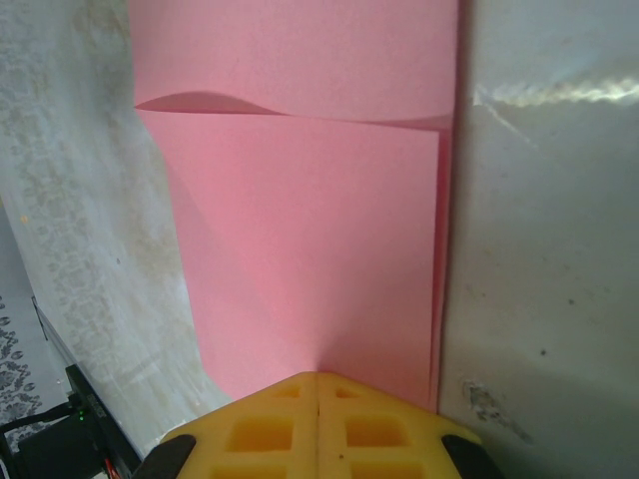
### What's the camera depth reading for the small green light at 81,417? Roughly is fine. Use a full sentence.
In this image, the depth of the small green light at 81,417 is roughly 354 mm.

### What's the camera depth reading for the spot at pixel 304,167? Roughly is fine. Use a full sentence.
In this image, the depth of the spot at pixel 304,167 is roughly 74 mm.

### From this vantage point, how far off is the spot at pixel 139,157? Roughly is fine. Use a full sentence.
The estimated depth of the spot at pixel 139,157 from the camera is 134 mm.

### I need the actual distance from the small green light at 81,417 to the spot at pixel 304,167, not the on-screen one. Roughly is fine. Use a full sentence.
The straight-line distance between the small green light at 81,417 and the spot at pixel 304,167 is 393 mm.

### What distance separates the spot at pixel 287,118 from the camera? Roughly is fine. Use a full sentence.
The spot at pixel 287,118 lies at roughly 73 mm from the camera.

